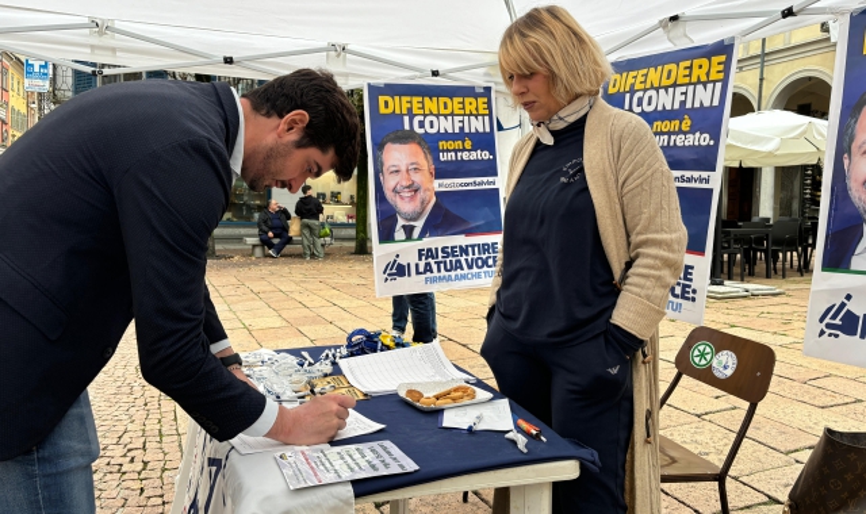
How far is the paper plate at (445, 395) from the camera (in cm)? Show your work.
Edges: (402, 399), (489, 392)
Physical size across the view ≈ 24.4 cm
Apparent size = √((489 − 402)² + (399 − 392)²) = 87 px
Focal length ≈ 660 px
Distance from the camera = focal length × physical size / apparent size = 660 × 24.4 / 87 = 185.1 cm
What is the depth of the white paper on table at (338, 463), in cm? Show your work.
Edges: (281, 473), (405, 453)
Physical size across the view ≈ 25.3 cm
Apparent size = √((405 − 281)² + (473 − 453)²) = 126 px
Distance from the camera = focal length × physical size / apparent size = 660 × 25.3 / 126 = 132.5 cm
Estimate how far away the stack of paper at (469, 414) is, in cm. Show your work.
Edges: (440, 423), (512, 415)
Physical size across the view ≈ 17.9 cm
Apparent size = √((512 − 440)² + (423 − 415)²) = 72 px
Distance from the camera = focal length × physical size / apparent size = 660 × 17.9 / 72 = 164.1 cm
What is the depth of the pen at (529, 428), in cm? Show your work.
Edges: (515, 421), (546, 439)
Physical size across the view ≈ 8.1 cm
Apparent size = √((546 − 515)² + (439 − 421)²) = 36 px
Distance from the camera = focal length × physical size / apparent size = 660 × 8.1 / 36 = 148.5 cm
